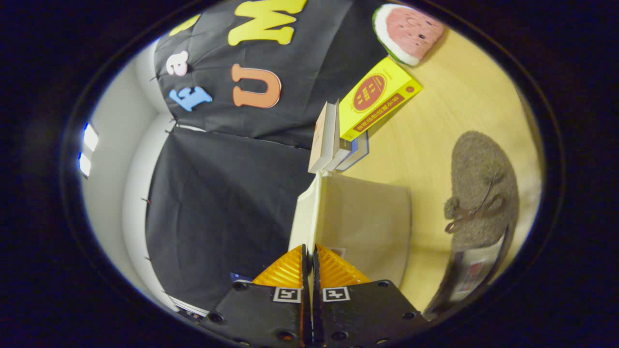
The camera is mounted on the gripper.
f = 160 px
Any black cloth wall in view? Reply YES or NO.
YES
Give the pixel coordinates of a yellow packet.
(377, 99)
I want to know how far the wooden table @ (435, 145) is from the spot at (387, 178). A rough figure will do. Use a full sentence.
The actual distance between the wooden table @ (435, 145) and the spot at (387, 178) is close to 144 mm.
